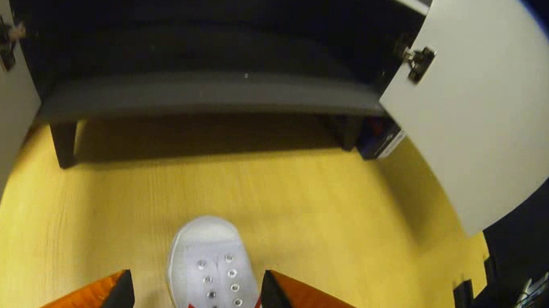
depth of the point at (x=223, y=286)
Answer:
About 195mm.
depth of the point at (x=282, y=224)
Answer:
About 313mm.
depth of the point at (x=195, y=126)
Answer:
About 389mm.
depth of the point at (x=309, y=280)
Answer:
About 268mm.
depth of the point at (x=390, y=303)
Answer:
About 281mm.
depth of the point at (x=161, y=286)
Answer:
About 211mm.
